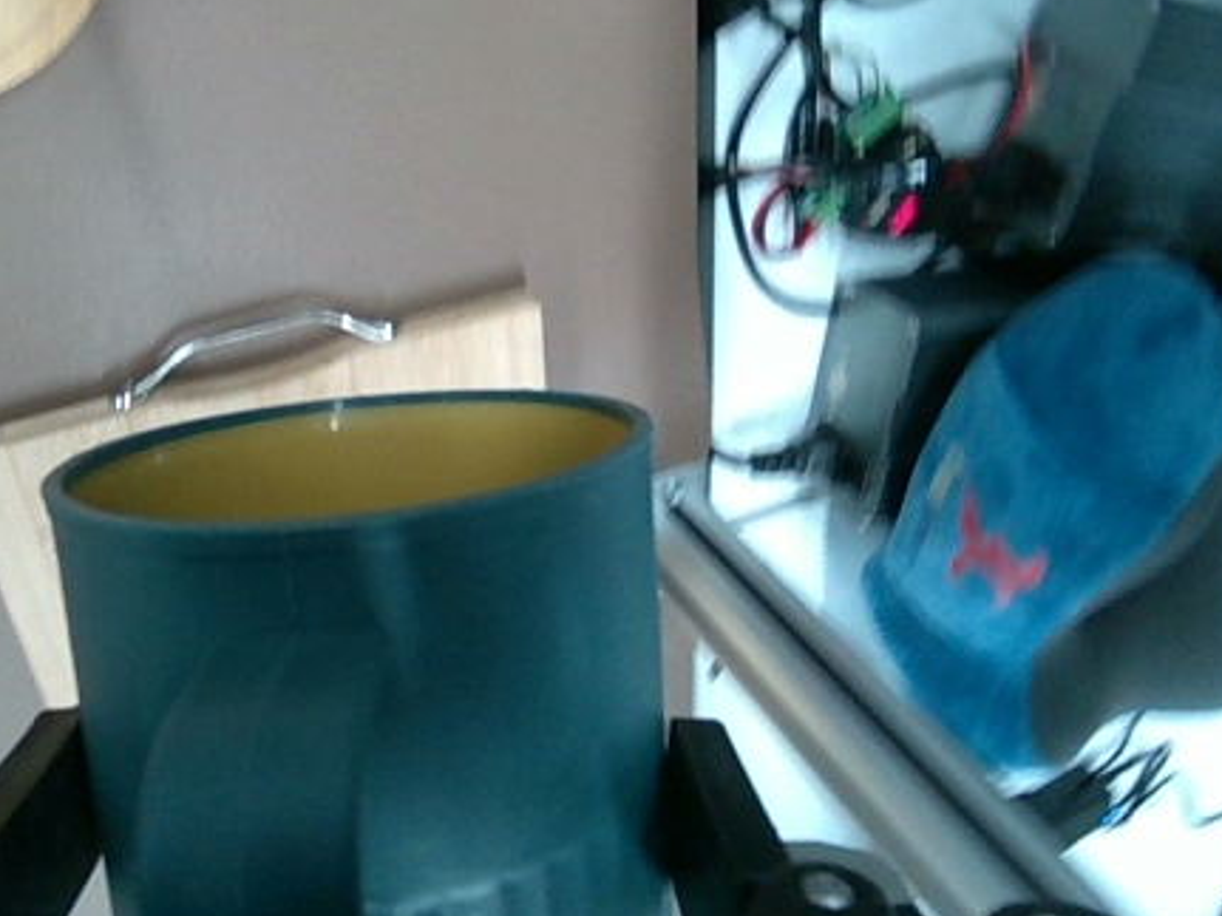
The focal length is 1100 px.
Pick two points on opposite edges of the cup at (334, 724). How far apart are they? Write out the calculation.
Real span ≈ 7.0 cm
Edges: (87, 734), (662, 712)
Span in pixels = √((662 − 87)² + (734 − 712)²) = 575 px
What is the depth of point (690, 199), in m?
0.487
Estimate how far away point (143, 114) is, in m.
0.388
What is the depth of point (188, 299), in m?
0.424
